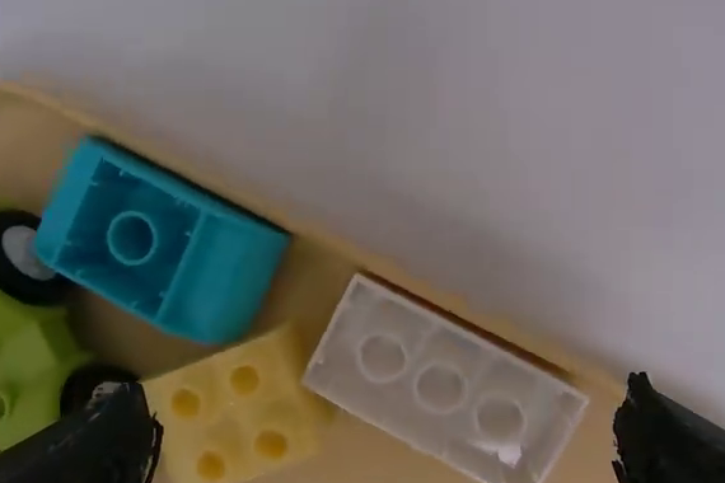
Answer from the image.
### Report the longest visible dimension of the teal brick at (158,244). I need it in cm.
5.9 centimetres

### Give me the range from the camera to the yellow brick at (229,411). I need it in cm.
12.0 centimetres

### Can you estimate how wide the teal brick at (158,244) actually is? I need it in cm.
3.4 centimetres

### What is the distance between the camera and the white brick at (444,387)? I need it in cm.
12.3 centimetres

### In this picture, how far from the camera is the teal brick at (158,244)? I need it in cm.
11.9 centimetres

